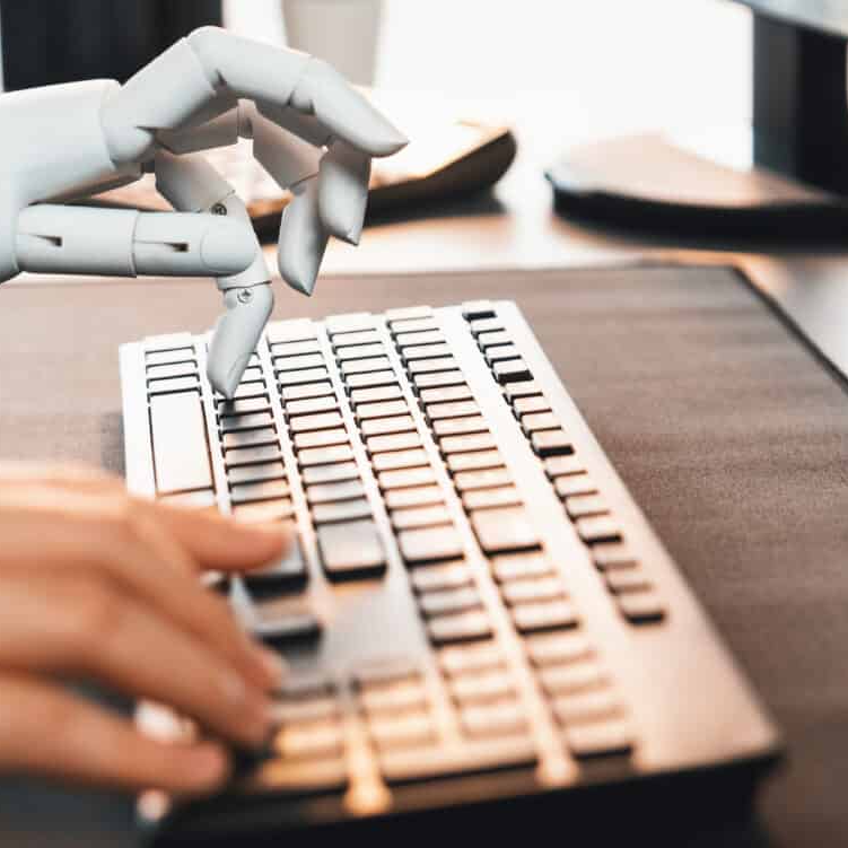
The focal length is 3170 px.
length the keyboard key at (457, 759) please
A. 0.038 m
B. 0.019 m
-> A
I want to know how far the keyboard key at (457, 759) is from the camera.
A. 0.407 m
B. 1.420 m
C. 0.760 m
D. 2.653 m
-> C
